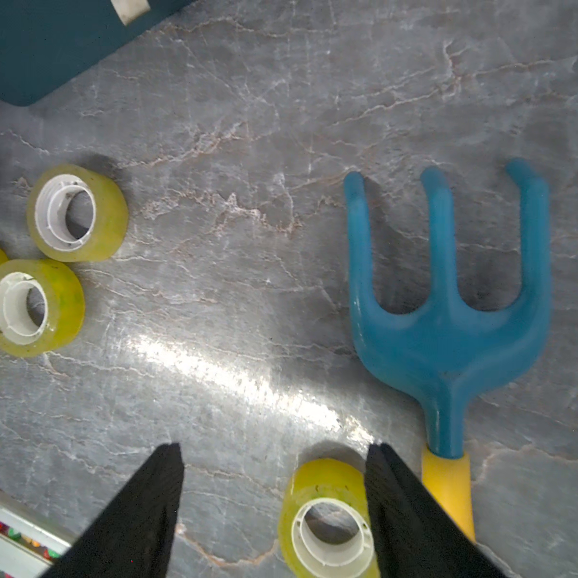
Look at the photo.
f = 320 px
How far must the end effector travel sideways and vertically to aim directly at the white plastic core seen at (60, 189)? Correction is 10.8 centimetres to the left and 5.3 centimetres up.
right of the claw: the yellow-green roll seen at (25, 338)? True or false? False.
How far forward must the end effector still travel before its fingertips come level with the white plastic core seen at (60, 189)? About 10.4 centimetres.
